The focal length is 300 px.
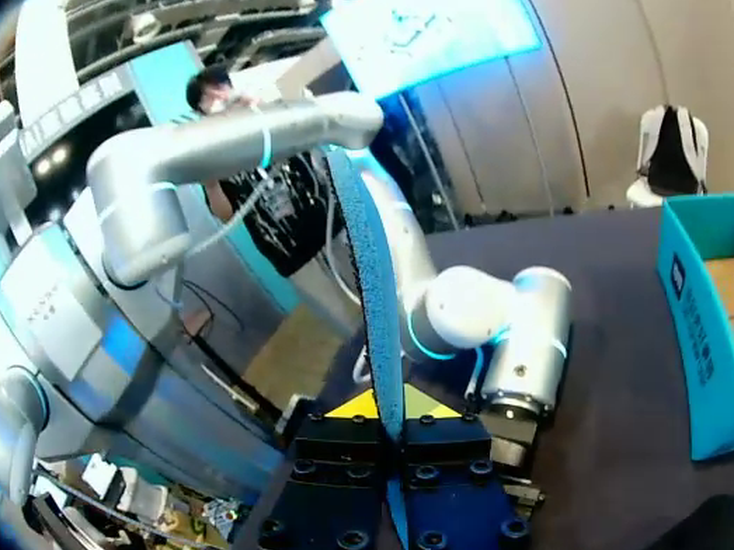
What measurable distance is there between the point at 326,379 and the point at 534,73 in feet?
5.786

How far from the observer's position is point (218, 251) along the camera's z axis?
85.30 inches

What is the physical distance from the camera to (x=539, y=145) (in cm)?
144.4

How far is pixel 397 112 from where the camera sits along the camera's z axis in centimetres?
175.9

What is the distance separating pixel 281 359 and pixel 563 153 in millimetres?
2432

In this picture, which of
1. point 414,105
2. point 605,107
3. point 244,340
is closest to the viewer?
point 605,107

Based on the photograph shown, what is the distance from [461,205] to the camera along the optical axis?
7.068 feet

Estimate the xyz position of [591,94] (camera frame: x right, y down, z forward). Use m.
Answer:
(1.208, -1.018, 1.045)

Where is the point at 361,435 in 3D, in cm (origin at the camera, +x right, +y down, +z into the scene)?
(-0.3, 4.7, 7.8)

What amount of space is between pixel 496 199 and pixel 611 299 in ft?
5.542

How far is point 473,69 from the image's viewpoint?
4.441 feet

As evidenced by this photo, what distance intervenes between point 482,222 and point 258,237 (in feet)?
5.486

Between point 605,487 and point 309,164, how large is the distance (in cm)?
130.8

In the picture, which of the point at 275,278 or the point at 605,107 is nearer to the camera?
the point at 605,107

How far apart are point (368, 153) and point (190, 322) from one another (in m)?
1.045

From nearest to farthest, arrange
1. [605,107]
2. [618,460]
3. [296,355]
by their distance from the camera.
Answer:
[618,460] < [605,107] < [296,355]

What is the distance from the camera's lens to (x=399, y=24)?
3.691 feet

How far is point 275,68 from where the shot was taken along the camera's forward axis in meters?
2.707

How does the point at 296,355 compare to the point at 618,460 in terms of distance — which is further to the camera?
the point at 296,355

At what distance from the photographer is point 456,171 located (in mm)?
1973

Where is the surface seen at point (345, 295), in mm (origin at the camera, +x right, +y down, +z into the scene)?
(-96, 92, 1345)

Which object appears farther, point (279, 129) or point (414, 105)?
point (414, 105)

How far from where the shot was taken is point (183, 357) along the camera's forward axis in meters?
0.636
